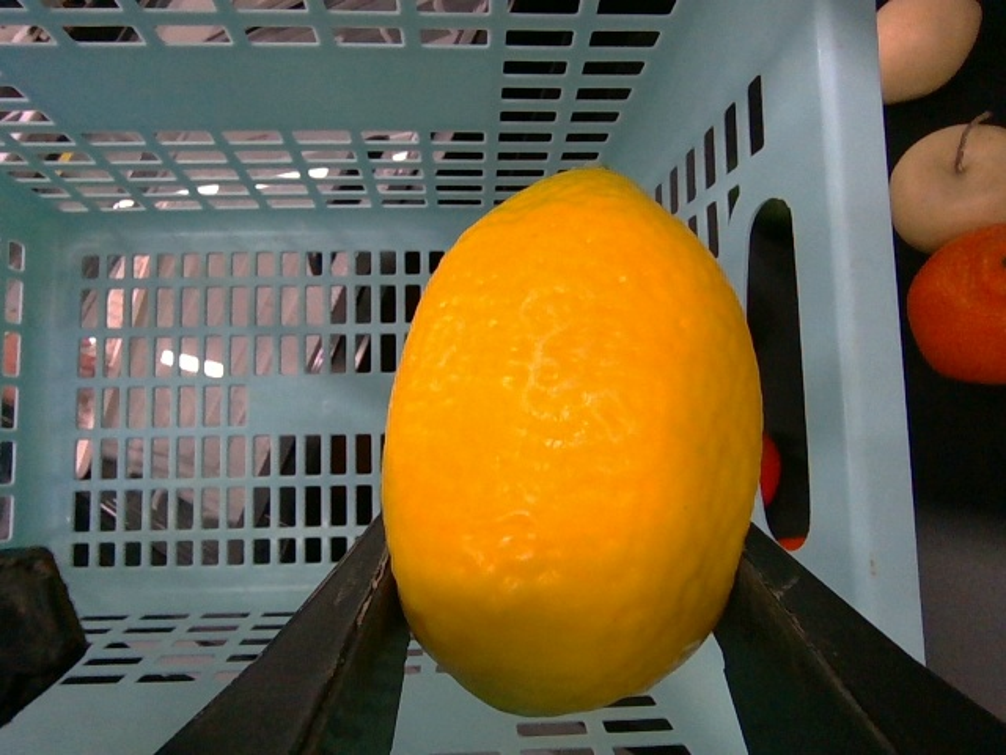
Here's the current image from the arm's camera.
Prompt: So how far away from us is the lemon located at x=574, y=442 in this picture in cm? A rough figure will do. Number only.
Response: 7

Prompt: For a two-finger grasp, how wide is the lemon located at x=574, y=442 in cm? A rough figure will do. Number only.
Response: 5

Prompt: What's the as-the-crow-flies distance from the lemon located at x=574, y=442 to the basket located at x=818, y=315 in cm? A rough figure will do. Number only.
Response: 14

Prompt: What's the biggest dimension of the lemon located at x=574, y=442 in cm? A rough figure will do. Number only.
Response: 7

